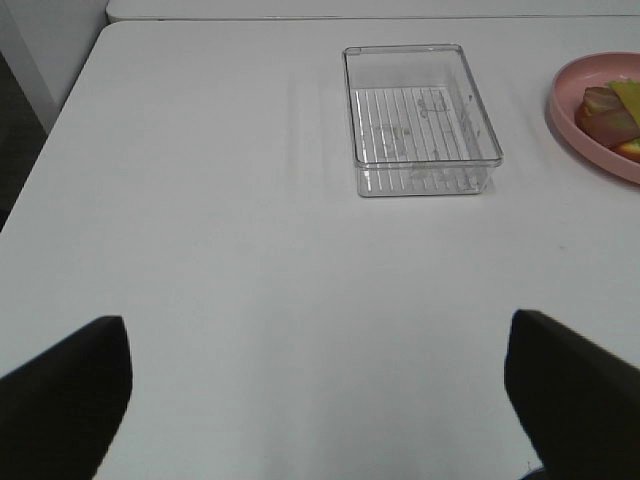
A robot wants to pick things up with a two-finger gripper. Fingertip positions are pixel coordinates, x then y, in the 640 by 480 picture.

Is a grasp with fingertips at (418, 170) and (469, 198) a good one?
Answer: No

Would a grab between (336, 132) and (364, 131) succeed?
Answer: Yes

